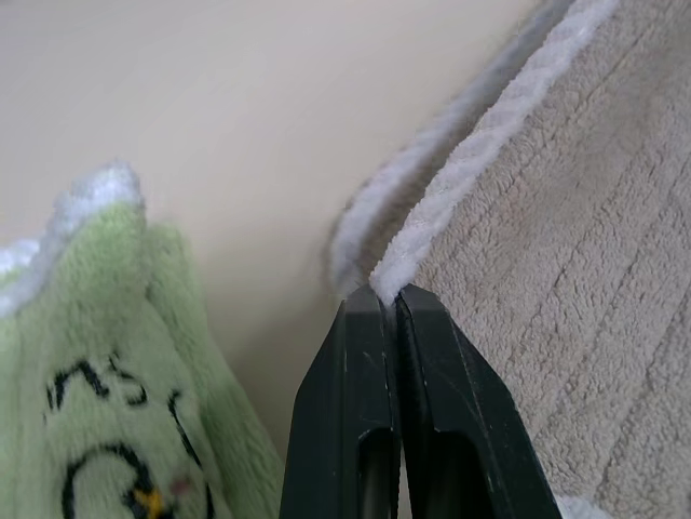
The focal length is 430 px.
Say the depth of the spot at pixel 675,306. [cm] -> approximately 10.7 centimeters
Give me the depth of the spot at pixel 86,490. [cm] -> approximately 8.5 centimeters
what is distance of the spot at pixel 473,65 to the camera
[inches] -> approximately 6.3 inches
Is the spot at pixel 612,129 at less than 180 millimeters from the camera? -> yes
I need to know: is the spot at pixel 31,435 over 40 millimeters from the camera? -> yes
